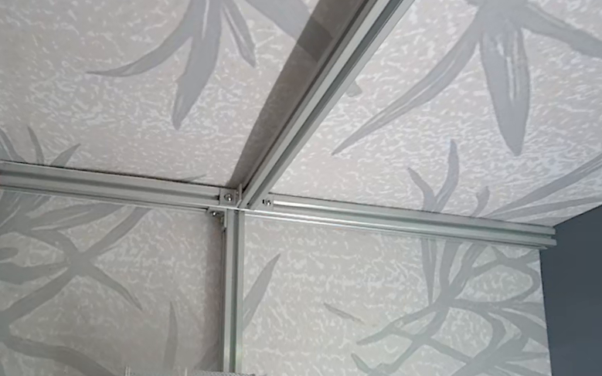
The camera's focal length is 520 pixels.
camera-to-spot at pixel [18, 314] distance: 692mm
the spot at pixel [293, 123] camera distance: 641mm
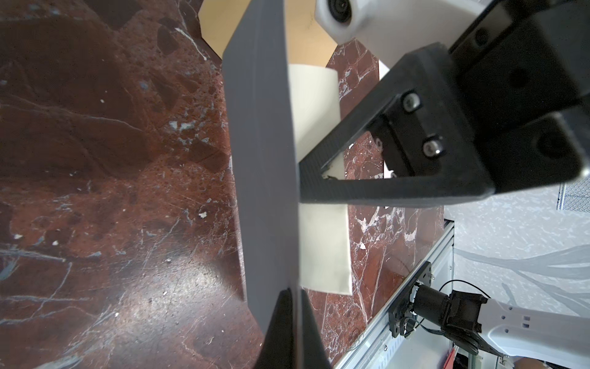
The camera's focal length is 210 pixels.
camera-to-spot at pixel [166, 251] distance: 167mm
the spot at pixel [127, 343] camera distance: 156mm
